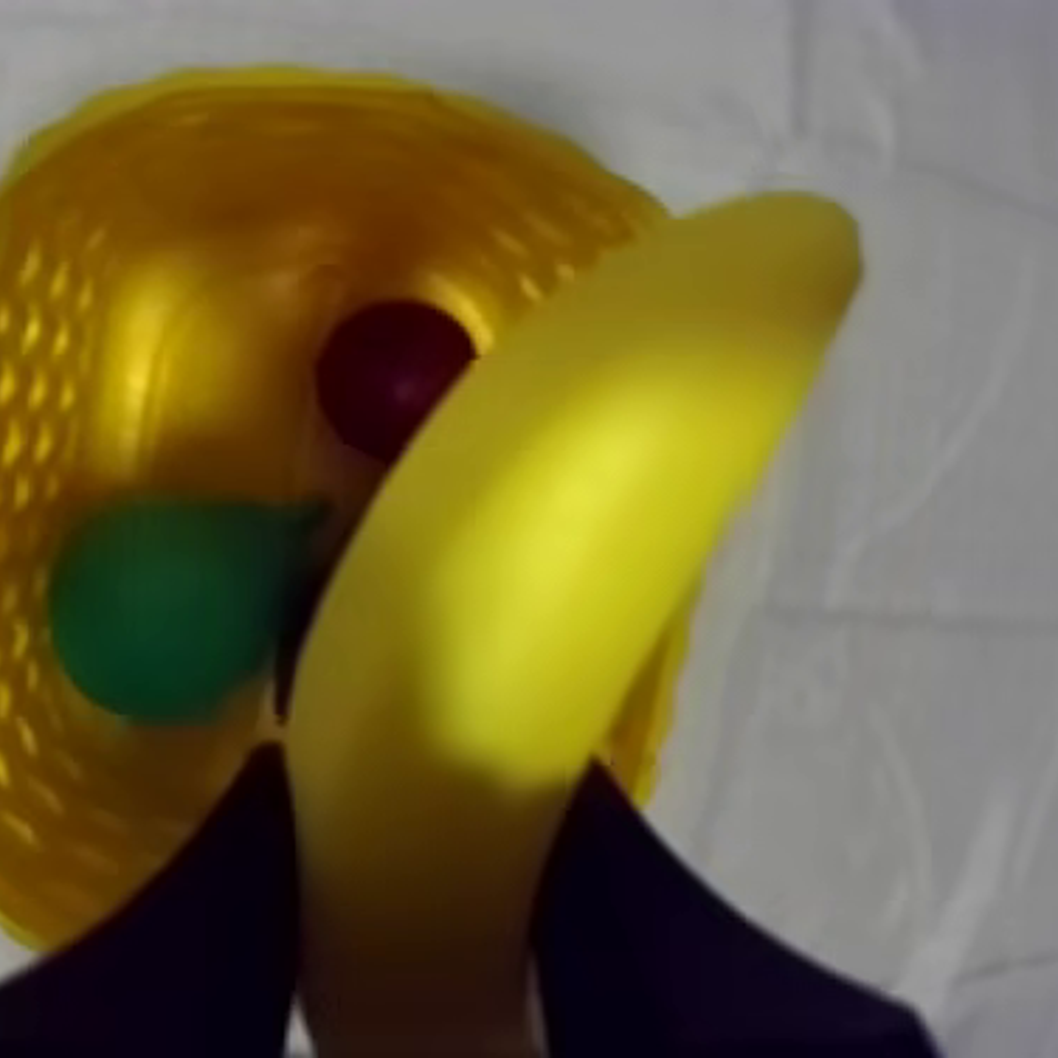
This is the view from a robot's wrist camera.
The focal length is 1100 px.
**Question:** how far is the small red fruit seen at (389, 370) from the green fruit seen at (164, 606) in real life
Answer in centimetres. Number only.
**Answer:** 9

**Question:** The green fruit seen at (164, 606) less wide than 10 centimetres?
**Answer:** Yes

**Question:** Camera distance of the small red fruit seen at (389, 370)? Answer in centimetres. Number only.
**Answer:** 29

